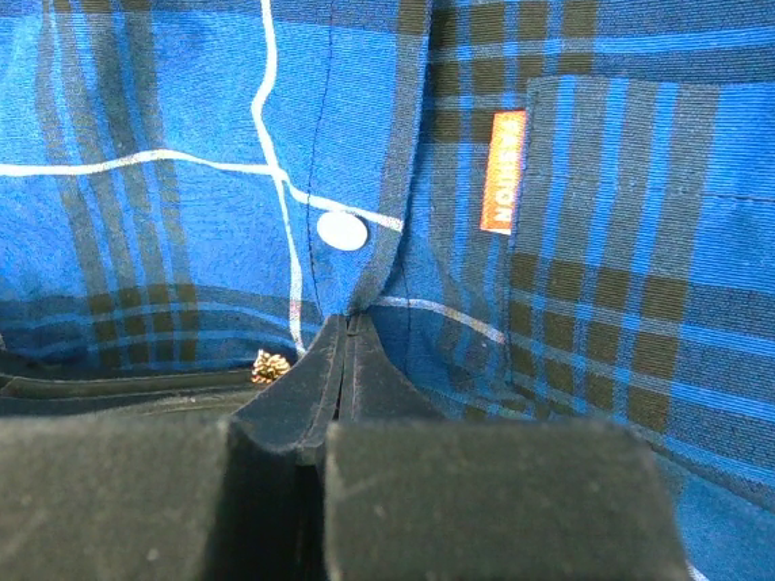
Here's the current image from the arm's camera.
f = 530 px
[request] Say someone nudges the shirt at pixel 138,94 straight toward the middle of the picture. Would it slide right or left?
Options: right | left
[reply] right
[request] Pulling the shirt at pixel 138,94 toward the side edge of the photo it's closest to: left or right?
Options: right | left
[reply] left
